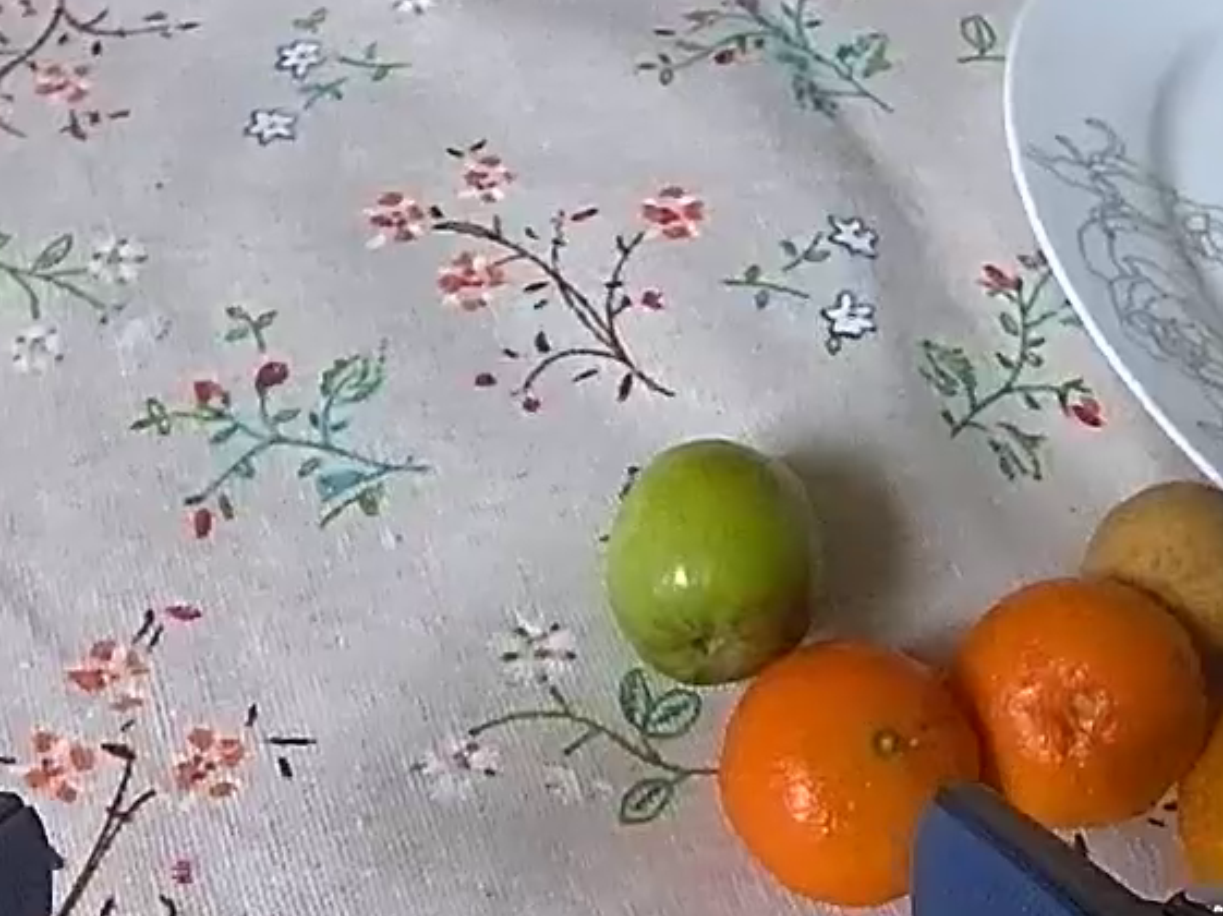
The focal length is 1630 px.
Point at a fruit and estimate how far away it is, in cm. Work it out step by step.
Position in the image: (838, 742)
Edges: (772, 873), (909, 657)
Size in the image = √((909 − 772)² + (873 − 657)²) = 256 px
Actual size ≈ 3.2 cm
Depth = focal length × actual size / size in the image = 1630 × 3.2 / 256 = 20.4 cm
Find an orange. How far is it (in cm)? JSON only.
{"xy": [1082, 683], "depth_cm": 19.4}
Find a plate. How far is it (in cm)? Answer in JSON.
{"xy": [1215, 73], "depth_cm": 30.1}
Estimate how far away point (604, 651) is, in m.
0.225
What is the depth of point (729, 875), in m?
0.205
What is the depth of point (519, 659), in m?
0.223
